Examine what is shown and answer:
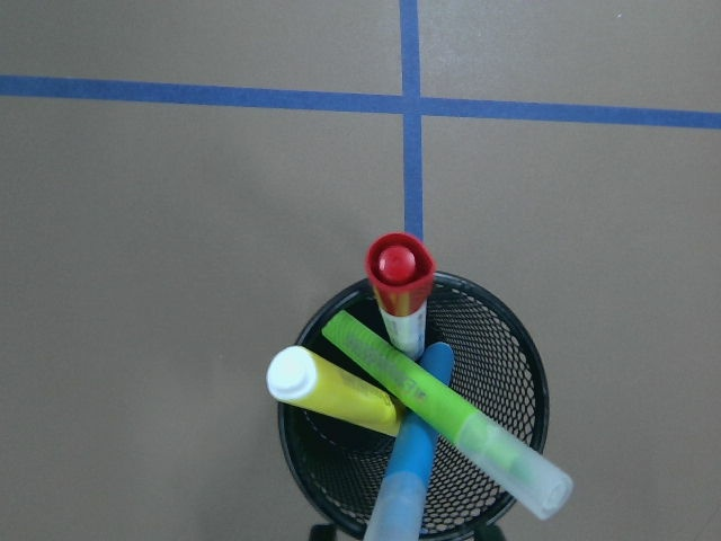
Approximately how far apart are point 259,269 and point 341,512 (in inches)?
5.07

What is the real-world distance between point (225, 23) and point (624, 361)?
0.278m

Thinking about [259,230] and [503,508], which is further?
[259,230]

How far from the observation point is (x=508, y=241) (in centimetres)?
28.0

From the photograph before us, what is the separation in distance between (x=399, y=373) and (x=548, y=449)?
13.3 cm

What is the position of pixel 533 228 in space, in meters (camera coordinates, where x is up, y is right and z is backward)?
(0.022, 0.094, -0.282)

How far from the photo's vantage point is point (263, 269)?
10.25 inches

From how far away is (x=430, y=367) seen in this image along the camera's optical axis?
0.760 feet

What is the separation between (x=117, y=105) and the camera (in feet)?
0.841

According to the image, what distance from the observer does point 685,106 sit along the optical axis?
30.2 centimetres

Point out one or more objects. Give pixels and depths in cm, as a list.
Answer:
- red cap (401, 271): 12.6 cm

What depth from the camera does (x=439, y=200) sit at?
0.276 m

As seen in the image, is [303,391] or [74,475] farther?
[74,475]

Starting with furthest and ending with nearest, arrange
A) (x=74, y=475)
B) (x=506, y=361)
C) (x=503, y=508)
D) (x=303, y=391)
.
(x=74, y=475), (x=506, y=361), (x=503, y=508), (x=303, y=391)

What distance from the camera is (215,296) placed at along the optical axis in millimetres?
256

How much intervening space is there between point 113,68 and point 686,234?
1.054 feet

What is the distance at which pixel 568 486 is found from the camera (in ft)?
0.504

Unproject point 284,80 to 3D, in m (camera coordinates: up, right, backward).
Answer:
(0.097, -0.039, -0.269)
